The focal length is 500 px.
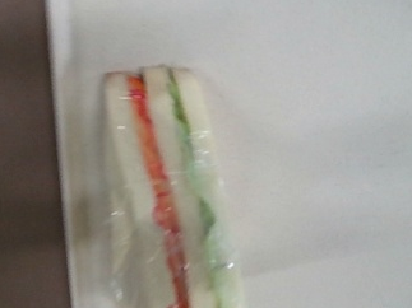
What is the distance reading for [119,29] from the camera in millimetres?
256

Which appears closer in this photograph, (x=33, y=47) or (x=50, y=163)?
(x=33, y=47)

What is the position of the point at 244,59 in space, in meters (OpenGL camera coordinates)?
(0.020, 0.051, -0.273)

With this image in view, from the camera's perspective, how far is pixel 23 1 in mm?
246

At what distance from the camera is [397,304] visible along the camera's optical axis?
0.350 meters

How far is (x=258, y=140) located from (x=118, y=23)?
0.103m

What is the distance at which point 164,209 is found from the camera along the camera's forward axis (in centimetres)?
23.0

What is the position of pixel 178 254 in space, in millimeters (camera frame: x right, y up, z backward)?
(-13, -45, -224)

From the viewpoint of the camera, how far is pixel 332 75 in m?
0.285

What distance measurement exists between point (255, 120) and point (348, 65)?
58 millimetres

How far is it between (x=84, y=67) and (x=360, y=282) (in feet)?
0.741

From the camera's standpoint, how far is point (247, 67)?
27.5 centimetres

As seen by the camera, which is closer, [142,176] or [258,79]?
[142,176]

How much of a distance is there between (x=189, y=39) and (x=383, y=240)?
180mm

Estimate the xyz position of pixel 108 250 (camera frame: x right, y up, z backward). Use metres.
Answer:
(-0.061, -0.059, -0.299)

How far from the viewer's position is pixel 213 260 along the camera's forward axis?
22.5 cm

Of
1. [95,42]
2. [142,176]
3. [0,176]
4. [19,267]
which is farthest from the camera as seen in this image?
[19,267]

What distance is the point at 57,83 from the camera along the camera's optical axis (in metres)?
0.260

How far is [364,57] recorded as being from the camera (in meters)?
0.284

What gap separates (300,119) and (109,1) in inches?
4.91

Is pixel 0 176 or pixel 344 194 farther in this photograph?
pixel 344 194

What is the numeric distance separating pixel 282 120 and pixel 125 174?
0.332ft

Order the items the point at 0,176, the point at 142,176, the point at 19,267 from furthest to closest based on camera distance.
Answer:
the point at 19,267 > the point at 0,176 > the point at 142,176
